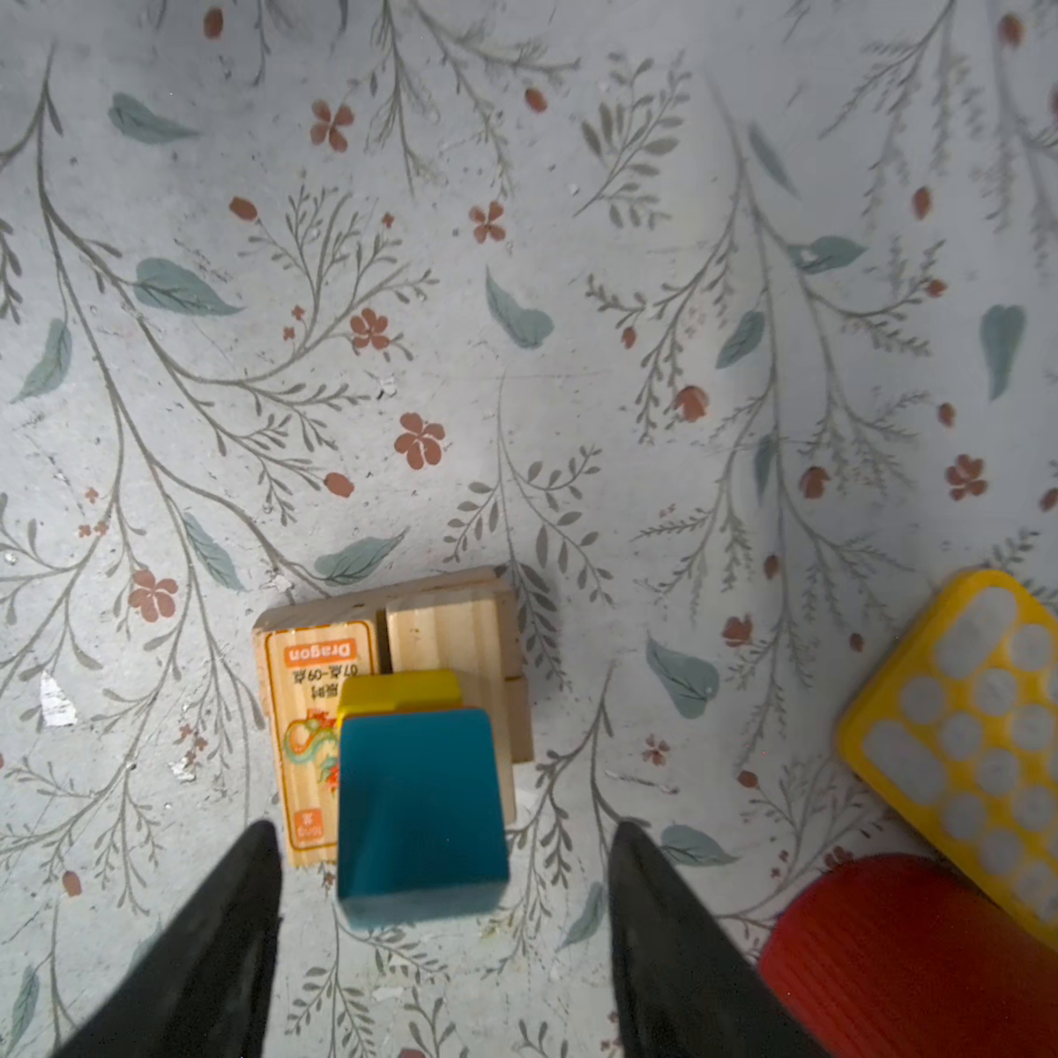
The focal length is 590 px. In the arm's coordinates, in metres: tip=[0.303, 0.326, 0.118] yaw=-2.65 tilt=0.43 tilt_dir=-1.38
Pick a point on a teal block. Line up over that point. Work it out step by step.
Teal block: at (421, 839)
Going straight down, the gripper lands at: (430, 799)
Gap right in the image: about -0.002 m
Gap up in the image: about -0.006 m
Image right, in the arm's axes = (cos(yaw), sin(yaw)) = (cos(-2.65), sin(-2.65)) = (-0.882, -0.472)
Image up, in the arm's axes = (-sin(yaw), cos(yaw)) = (0.472, -0.882)
Move = gap right * image right + gap up * image up = -0.002 * (-0.882, -0.472) + (-0.006) * (0.472, -0.882) = (-0.001, 0.006) m
Goal = tip + move = (0.303, 0.326) + (-0.001, 0.006) = (0.302, 0.332) m
Distance to move = sqrt((-0.001)^2 + 0.006^2) = 0.006 m
Lined up before moving (within 0.02 m)? 0.006 < 0.02, so yes
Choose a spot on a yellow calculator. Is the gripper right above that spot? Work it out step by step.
Yellow calculator: at (998, 736)
Going straight down, the gripper lands at: (430, 799)
Gap right in the image: about 0.213 m
Gap up in the image: about -0.031 m, ignoring height (the point only appears above the landing spot because of the viewpoint)
Image right, in the arm's axes = (cos(yaw), sin(yaw)) = (cos(-2.65), sin(-2.65)) = (-0.882, -0.472)
Image up, in the arm's axes = (-sin(yaw), cos(yaw)) = (0.472, -0.882)
Move = gap right * image right + gap up * image up = 0.213 * (-0.882, -0.472) + (-0.031) * (0.472, -0.882) = (-0.202, -0.073) m
Goal = tip + move = (0.303, 0.326) + (-0.202, -0.073) = (0.101, 0.253) m
Distance to move = sqrt((-0.202)^2 + (-0.073)^2) = 0.215 m
Lined up (within 0.02 m)? 0.215 >= 0.02, so no
